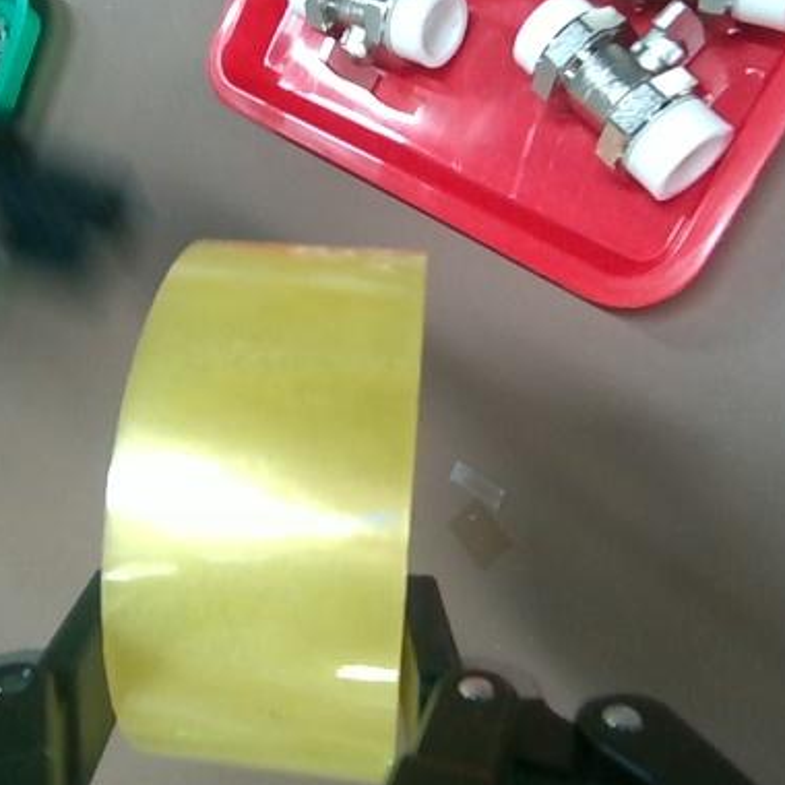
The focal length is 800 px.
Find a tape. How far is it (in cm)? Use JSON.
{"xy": [261, 478], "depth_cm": 12.3}
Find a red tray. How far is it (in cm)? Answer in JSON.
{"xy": [457, 137], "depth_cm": 43.2}
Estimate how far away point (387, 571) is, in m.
0.12
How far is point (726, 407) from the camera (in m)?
0.35
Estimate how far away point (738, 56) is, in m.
0.35
